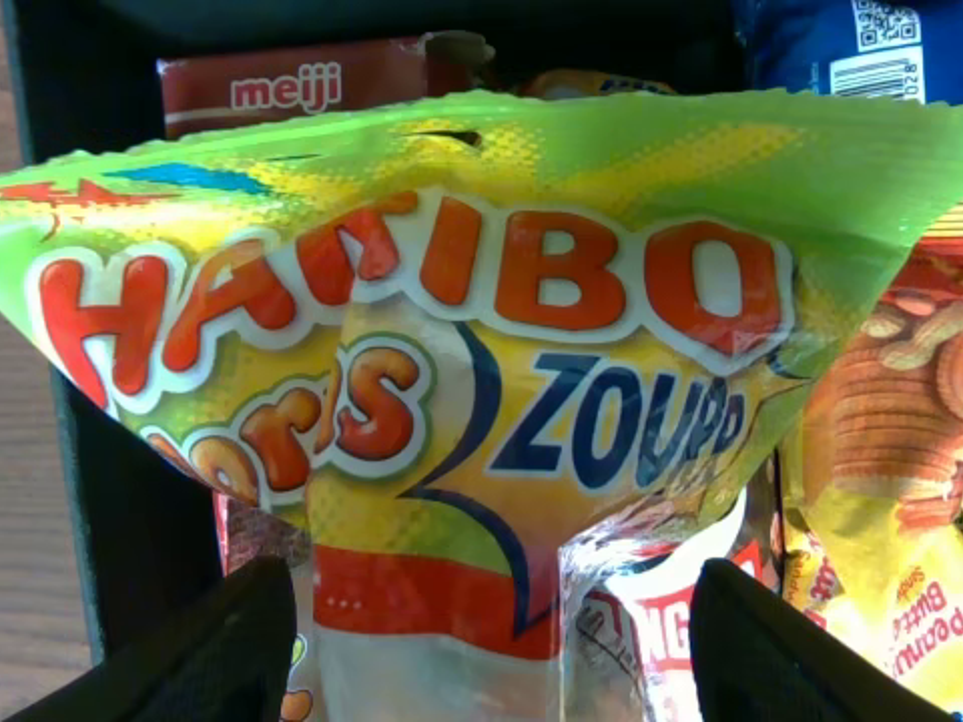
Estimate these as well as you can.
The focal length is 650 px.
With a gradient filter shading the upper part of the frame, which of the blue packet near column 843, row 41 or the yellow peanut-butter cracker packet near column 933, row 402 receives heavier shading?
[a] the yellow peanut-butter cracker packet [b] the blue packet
[b]
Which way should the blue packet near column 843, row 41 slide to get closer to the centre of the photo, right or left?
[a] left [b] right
[a]
